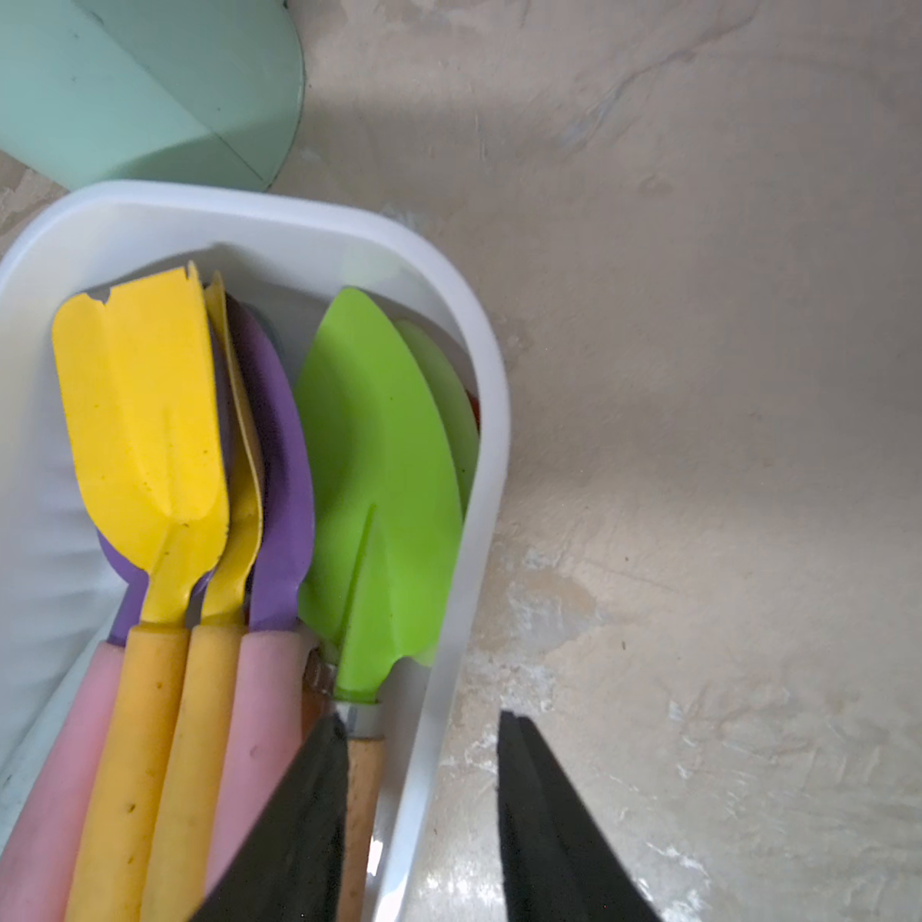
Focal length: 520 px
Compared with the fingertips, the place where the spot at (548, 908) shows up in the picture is lower.
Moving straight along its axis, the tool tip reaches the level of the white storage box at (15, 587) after 7.8 cm.
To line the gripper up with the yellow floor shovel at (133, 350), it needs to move 8.7 cm left.
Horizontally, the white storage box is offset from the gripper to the left.
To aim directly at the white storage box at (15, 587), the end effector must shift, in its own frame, down.
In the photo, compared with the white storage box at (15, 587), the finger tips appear lower.
